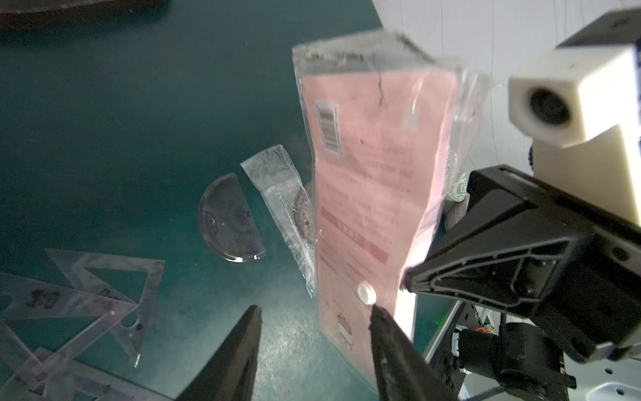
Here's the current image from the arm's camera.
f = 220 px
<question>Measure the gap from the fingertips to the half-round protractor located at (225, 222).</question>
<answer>About 18 centimetres</answer>
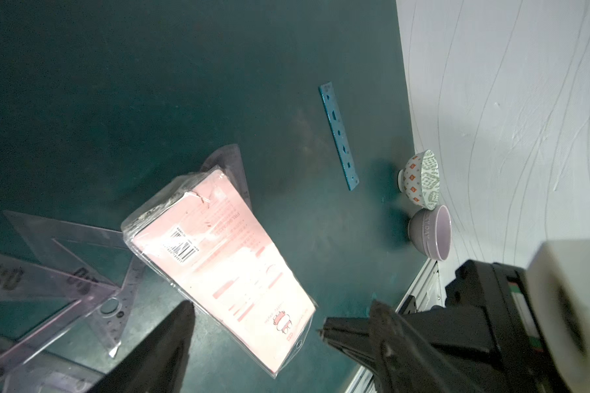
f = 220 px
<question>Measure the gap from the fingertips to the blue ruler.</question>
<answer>About 29 centimetres</answer>
